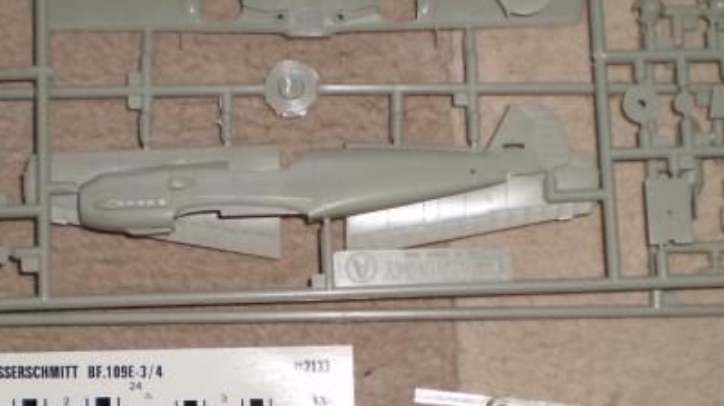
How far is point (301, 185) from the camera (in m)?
0.357
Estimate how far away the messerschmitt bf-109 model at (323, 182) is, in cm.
36.2
